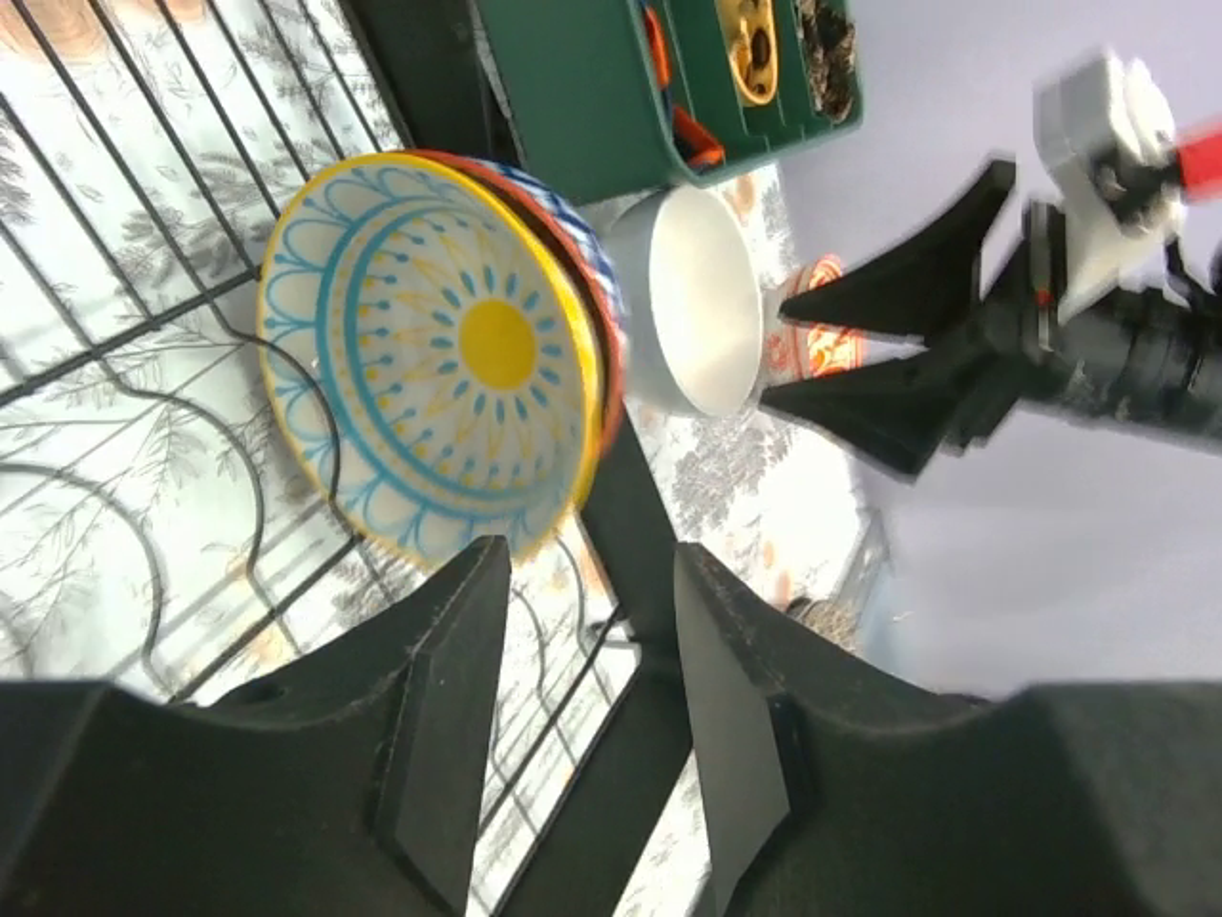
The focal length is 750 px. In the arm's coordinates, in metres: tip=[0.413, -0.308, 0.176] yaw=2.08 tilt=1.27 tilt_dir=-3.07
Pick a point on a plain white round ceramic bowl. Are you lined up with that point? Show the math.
Plain white round ceramic bowl: at (680, 256)
Where the gripper would land if lowered vertically: (210, 567)
Gap right in the image ≈ 0.230 m
Gap up in the image ≈ 0.181 m
Image right, in the arm's axes = (cos(yaw), sin(yaw)) = (cos(2.08), sin(2.08)) = (-0.487, 0.873)
Image up, in the arm's axes = (-sin(yaw), cos(yaw)) = (-0.873, -0.487)
Move = gap right × image right + gap up × image up = 0.230 × (-0.487, 0.873) + 0.181 × (-0.873, -0.487) = (-0.270, 0.113) m
Target = tip + move = (0.413, -0.308) + (-0.270, 0.113) = (0.143, -0.195) m
Length of the move = √((-0.270)² + 0.113²) = 0.293 m
Lined up (within 0.02 m)? 0.293 ≥ 0.02, so no
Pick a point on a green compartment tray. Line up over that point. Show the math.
Green compartment tray: at (575, 65)
Where the gripper would land if lowered vertically: (210, 567)
Gap right in the image ≈ 0.106 m
Gap up in the image ≈ 0.217 m
Image right, in the arm's axes = (cos(yaw), sin(yaw)) = (cos(2.08), sin(2.08)) = (-0.487, 0.873)
Image up, in the arm's axes = (-sin(yaw), cos(yaw)) = (-0.873, -0.487)
Move = gap right × image right + gap up × image up = 0.106 × (-0.487, 0.873) + 0.217 × (-0.873, -0.487) = (-0.241, -0.013) m
Target = tip + move = (0.413, -0.308) + (-0.241, -0.013) = (0.172, -0.321) m
Length of the move = √((-0.241)² + (-0.013)²) = 0.241 m
Already lined up (within 0.02 m)? 0.241 ≥ 0.02, so no
